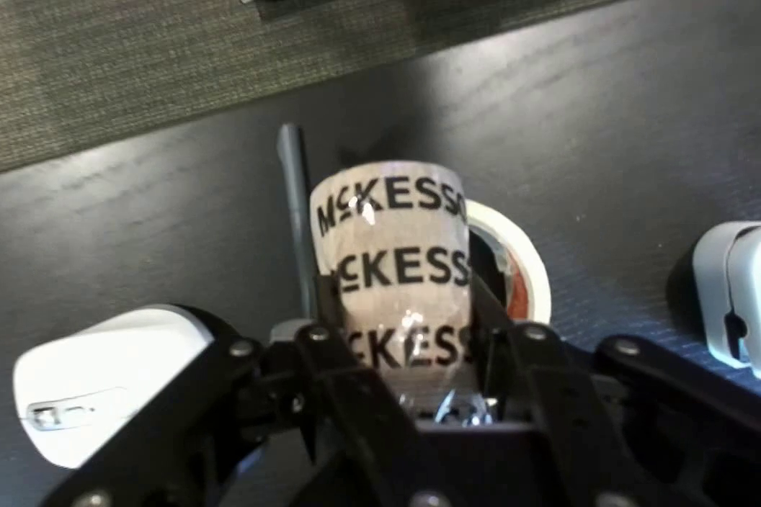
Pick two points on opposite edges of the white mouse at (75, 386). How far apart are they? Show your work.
Physical span ≈ 7.5 cm
Endpoints: (26, 433), (160, 308)
Span in the image = √((160 - 26)² + (433 - 308)²) = 183 px
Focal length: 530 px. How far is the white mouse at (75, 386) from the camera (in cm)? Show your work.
Depth = focal length × physical span / span in the image = 530 × 7.5 / 183 = 21.7 cm
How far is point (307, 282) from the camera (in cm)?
24.5
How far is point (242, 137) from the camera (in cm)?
24.4
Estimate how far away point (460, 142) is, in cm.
24.0
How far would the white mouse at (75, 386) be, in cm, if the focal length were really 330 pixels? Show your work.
Depth = focal length × physical span / span in the image = 330 × 7.5 / 183 = 13.5 cm
